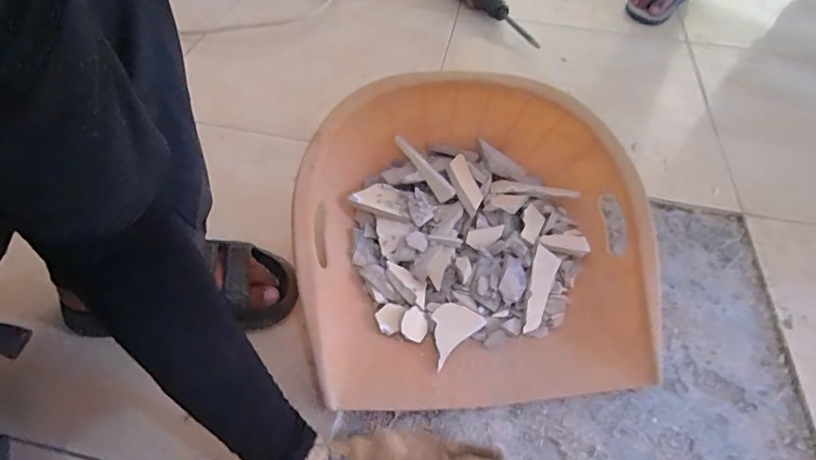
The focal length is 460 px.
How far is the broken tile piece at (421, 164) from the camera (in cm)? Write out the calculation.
Endpoints: (399, 135), (447, 201)
True span ≈ 11.2 cm
Span in the image = √((447 − 399)² + (201 − 135)²) = 82 px
Depth = focal length × true span ÷ span in the image = 460 × 11.2 ÷ 82 = 62.8 cm
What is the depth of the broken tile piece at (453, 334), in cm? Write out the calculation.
Endpoints: (486, 320), (437, 369)
True span ≈ 8.2 cm
Span in the image = √((486 − 437)² + (369 − 320)²) = 69 px
Depth = focal length × true span ÷ span in the image = 460 × 8.2 ÷ 69 = 54.7 cm
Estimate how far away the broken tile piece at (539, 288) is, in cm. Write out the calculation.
Endpoints: (548, 249), (524, 333)
True span ≈ 10.8 cm
Span in the image = √((548 − 524)² + (333 − 249)²) = 87 px
Depth = focal length × true span ÷ span in the image = 460 × 10.8 ÷ 87 = 57.1 cm
